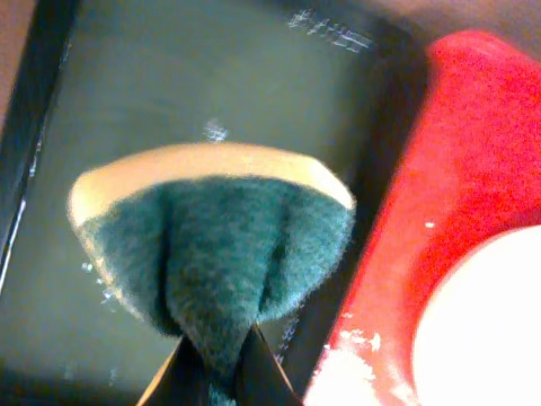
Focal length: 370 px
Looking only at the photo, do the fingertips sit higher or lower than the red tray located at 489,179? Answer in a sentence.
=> In the photo, the fingertips appear lower than the red tray located at 489,179.
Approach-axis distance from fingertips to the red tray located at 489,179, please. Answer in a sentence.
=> The along-axis distance from the fingertips to the red tray located at 489,179 works out to 16.8 centimetres.
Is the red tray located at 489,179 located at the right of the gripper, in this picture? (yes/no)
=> yes
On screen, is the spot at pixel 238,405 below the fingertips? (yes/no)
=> Yes.
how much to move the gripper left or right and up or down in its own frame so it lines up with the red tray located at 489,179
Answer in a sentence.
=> To center the red tray located at 489,179 on the tool axis, the gripper moves 18.6 centimetres to the right and 2.5 centimetres down.
